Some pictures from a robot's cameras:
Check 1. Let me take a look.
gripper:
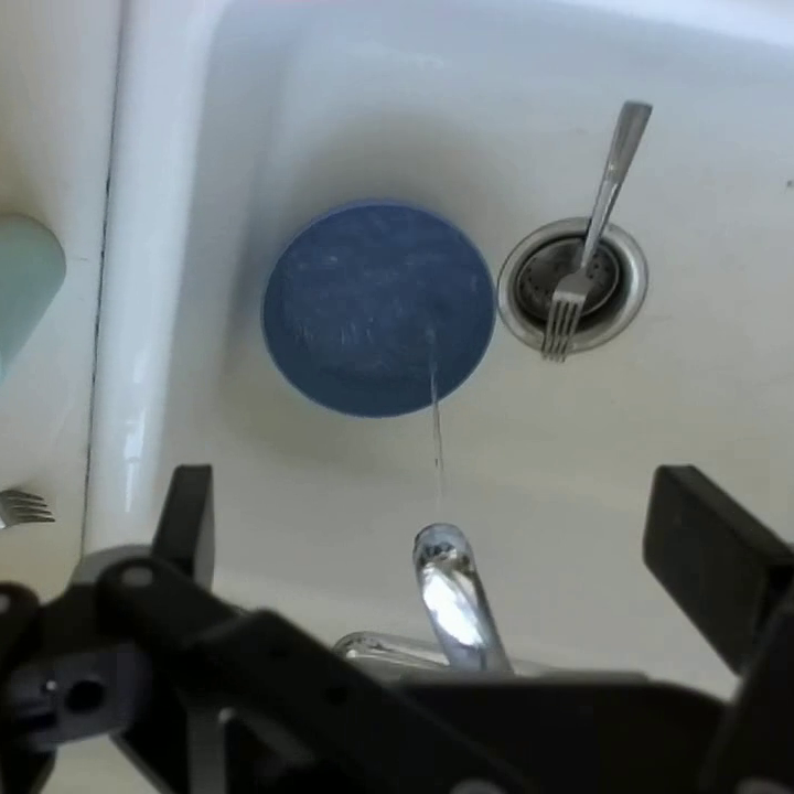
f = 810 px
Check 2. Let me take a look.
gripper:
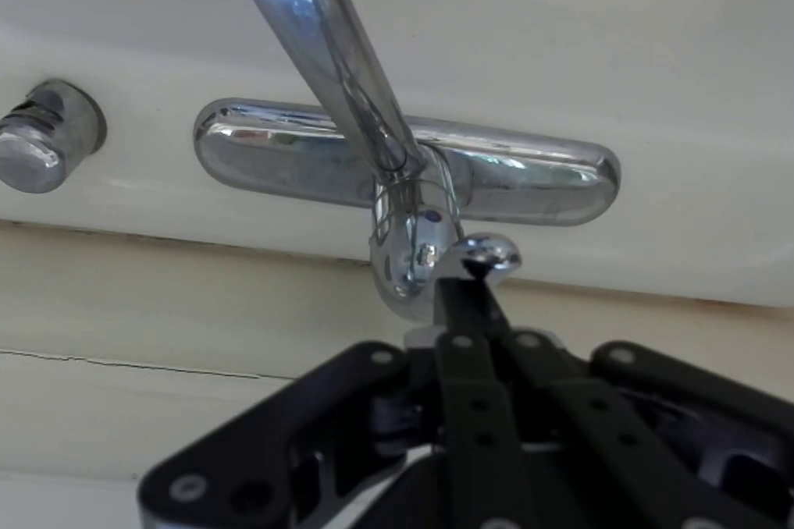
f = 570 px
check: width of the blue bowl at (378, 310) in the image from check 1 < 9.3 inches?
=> Yes.
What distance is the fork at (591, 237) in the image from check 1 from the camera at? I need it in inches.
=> 24.3 inches.
